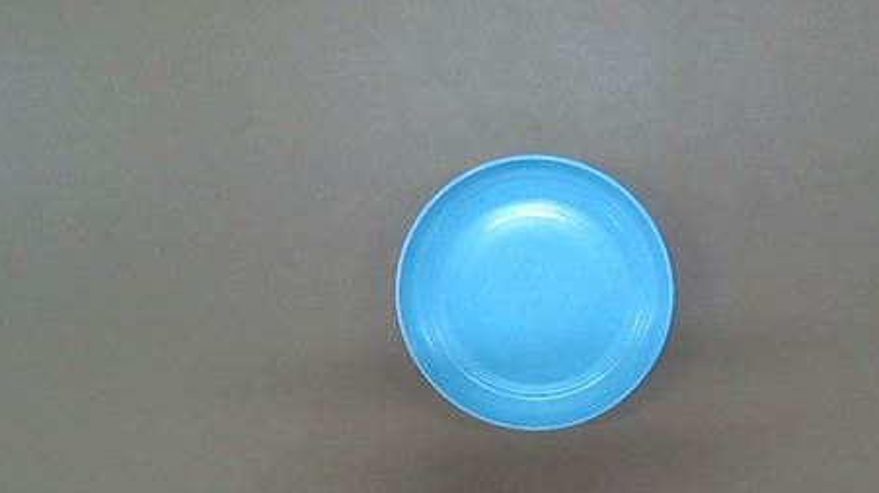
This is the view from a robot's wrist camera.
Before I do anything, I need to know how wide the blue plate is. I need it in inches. About 7.8 in.
